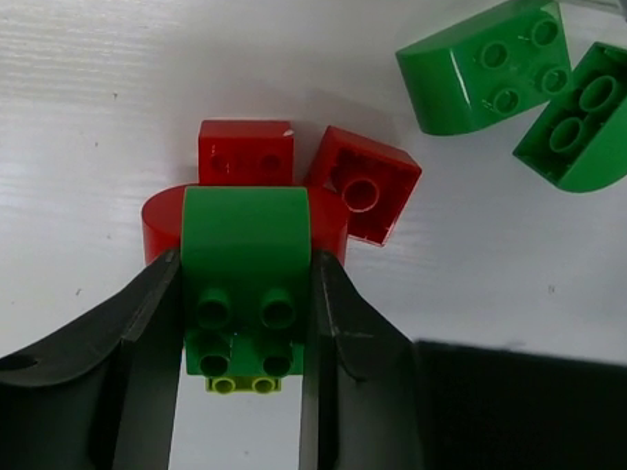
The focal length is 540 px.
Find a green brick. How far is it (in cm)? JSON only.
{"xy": [491, 68], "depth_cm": 16.8}
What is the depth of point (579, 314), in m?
0.239
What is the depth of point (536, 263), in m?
0.227
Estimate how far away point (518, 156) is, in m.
0.203
